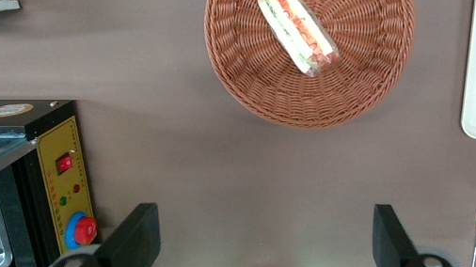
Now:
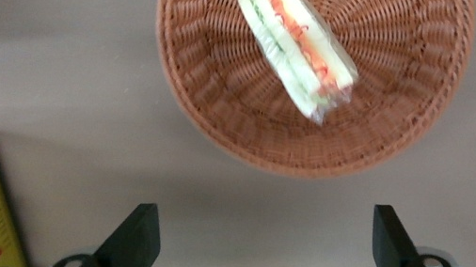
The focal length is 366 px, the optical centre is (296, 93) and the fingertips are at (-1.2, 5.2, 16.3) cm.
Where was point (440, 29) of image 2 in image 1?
[394, 23]
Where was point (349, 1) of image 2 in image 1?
[333, 4]
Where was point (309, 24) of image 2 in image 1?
[305, 17]
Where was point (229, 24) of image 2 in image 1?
[251, 21]
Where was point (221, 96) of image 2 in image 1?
[244, 71]
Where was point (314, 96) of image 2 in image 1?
[309, 60]
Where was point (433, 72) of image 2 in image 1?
[390, 53]
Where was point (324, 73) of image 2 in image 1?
[315, 46]
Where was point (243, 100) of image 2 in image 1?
[259, 74]
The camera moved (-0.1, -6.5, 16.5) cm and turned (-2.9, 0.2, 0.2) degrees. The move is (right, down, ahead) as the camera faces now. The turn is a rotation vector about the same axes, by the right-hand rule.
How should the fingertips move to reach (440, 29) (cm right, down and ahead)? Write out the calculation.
Match in image 1: (394, 23)
Lens distortion: small
With the camera's turn undone = (394, 23) rotated by (2.9, -0.2, -0.2) degrees = (393, 3)
Parallax in x = 393 - 440 = -47 px
Pixels from centre = 393 - 296 = 97 px
Depth = (focal length × move right - pixels from centre × move ahead) / parallax = (366 × (-0.1) - 97 × 16.5) / (-47) = (-36.6 - 1600.5) / (-47) = -1637.1 / (-47) = 34.8 cm
Right of the camera ≈ 13.9 cm
Down from the camera ≈ -6.1 cm
Offset = (right, down, depth) - fingertips = (13.9, -6.1, 34.8) - (-1.2, 5.2, 16.3) = (15.1, -11.3, 18.5) cm
Between the fingers? no
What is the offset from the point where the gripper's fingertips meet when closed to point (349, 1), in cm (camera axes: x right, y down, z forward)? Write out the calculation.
Match in image 1: (333, 4)
Lens distortion: small
With the camera's turn undone = (333, 4) rotated by (2.9, -0.2, -0.2) degrees = (332, -16)
Parallax in x = 332 - 349 = -17 px
Pixels from centre = 332 - 296 = 36 px
Depth = (focal length × move right - pixels from centre × move ahead) / parallax = (366 × (-0.1) - 36 × 16.5) / (-17) = (-36.6 - 594) / (-17) = -630.6 / (-17) = 37.1 cm
Right of the camera = (x - centre x) × depth / focal length = (349 - 296) × 37.1 / 366 = 5.4 cm
Down from the camera = (y - centre y) × depth / focal length = (1 - 93) × 37.1 / 366 = -9.3 cm
Offset = (right, down, depth) - fingertips = (5.4, -9.3, 37.1) - (-1.2, 5.2, 16.3) = (6.6, -14.5, 20.8) cm
Between the fingers? no
